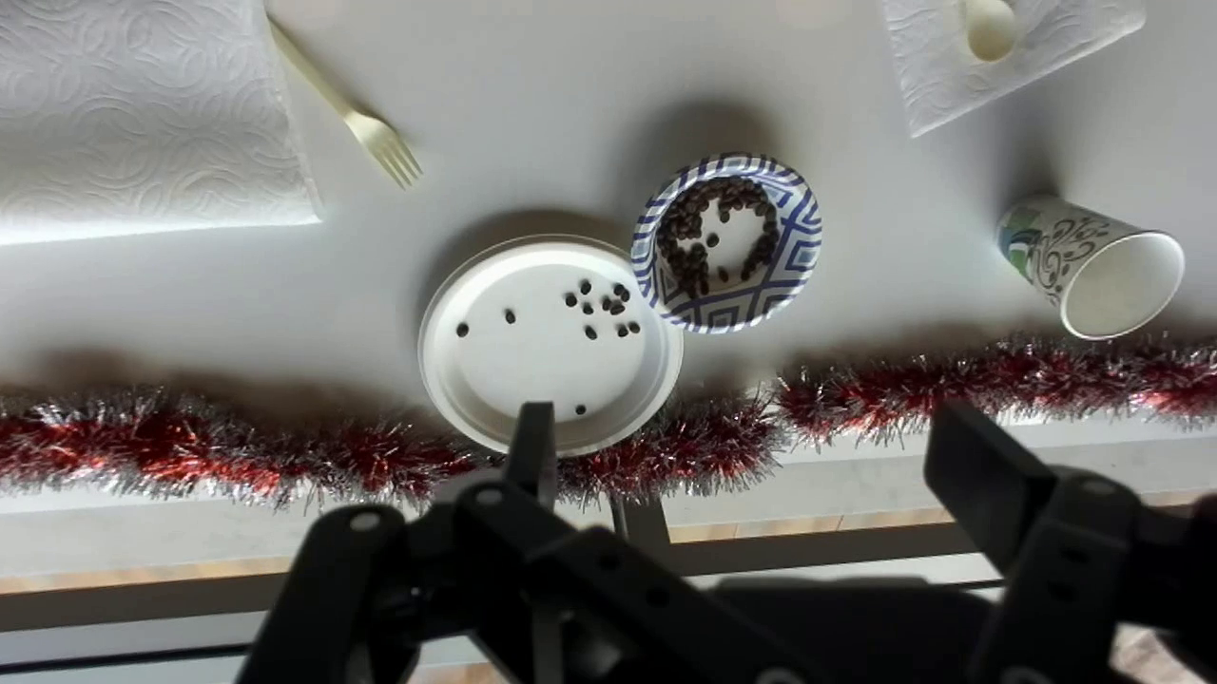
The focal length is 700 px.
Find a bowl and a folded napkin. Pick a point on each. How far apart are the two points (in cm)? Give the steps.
Bowl: at (797, 234), depth ≈ 55.5 cm
Folded napkin: at (144, 114), depth ≈ 47.0 cm
Offset across the image ≈ 46.7 cm
Depth offset = 55.5 - 47.0 = 8.5 cm
Total distance = √(offset across the image² + depth offset²) = √(46.7² + 8.5²) = 47.5 cm
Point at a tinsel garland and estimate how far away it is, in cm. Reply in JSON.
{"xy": [883, 394], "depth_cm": 64.9}
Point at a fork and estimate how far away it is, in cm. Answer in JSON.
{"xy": [369, 128], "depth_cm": 49.1}
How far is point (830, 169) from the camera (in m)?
0.55
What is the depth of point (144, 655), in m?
0.69
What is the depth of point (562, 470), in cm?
66.5
